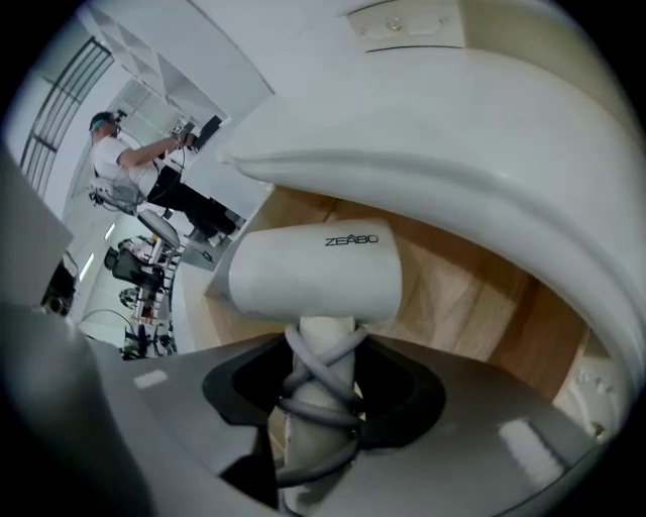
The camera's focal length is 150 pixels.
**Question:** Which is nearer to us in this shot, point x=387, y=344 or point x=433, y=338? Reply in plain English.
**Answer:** It's point x=387, y=344.

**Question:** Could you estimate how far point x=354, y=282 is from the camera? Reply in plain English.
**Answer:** 7.3 cm, roughly.

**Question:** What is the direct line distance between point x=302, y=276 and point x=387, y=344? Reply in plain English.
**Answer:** Roughly 5.7 cm in a straight line.

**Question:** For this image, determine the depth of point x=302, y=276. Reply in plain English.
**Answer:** It's about 7.6 cm away.

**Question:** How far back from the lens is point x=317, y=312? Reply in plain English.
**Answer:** It's roughly 7.9 cm from the lens.

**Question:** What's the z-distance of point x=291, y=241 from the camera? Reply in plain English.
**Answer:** It's 8.4 cm away.

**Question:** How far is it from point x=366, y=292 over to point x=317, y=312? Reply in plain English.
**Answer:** ~2.8 cm

